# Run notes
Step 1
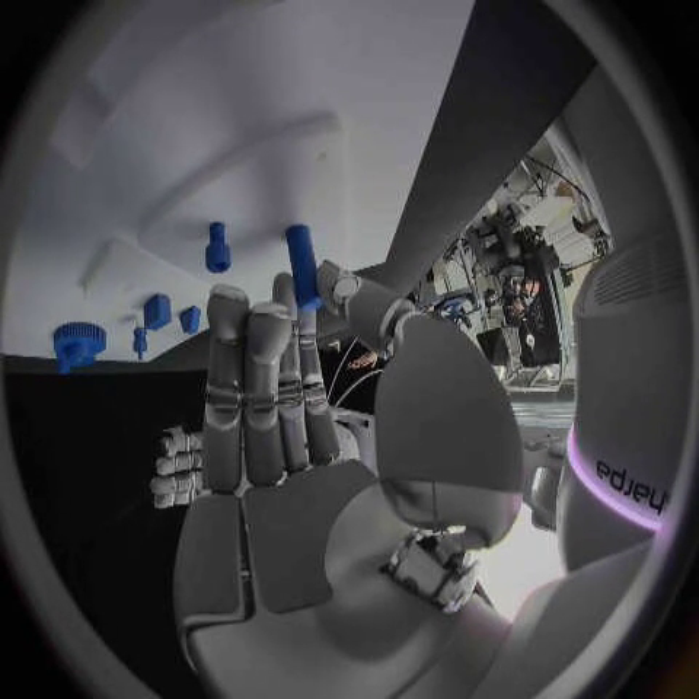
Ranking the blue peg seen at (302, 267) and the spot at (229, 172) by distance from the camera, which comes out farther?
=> the blue peg seen at (302, 267)
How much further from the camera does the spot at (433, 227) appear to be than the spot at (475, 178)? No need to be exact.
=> around 0.06 metres
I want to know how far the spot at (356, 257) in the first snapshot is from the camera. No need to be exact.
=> around 0.19 metres
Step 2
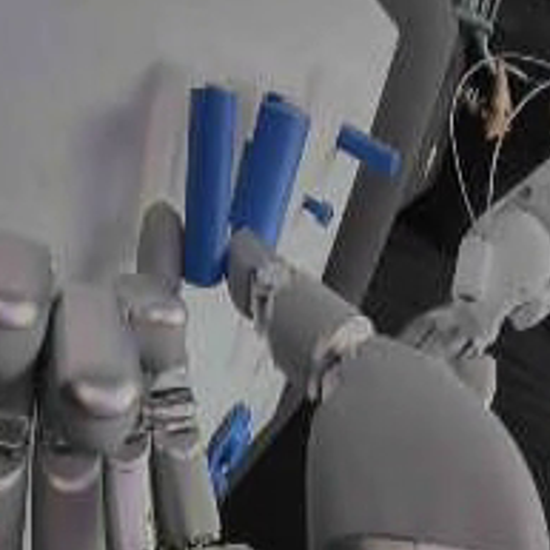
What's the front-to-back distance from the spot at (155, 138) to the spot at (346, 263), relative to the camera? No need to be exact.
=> around 0.36 metres
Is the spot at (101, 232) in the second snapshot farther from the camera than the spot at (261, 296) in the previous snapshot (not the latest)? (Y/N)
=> N
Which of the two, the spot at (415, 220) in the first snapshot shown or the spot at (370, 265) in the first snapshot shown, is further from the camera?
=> the spot at (370, 265) in the first snapshot shown
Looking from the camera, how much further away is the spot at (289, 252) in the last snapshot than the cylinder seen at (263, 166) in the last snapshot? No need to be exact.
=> around 0.12 metres
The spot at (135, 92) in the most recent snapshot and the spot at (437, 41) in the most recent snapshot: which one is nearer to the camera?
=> the spot at (135, 92) in the most recent snapshot
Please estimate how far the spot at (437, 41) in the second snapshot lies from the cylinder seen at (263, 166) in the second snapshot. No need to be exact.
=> around 0.45 metres
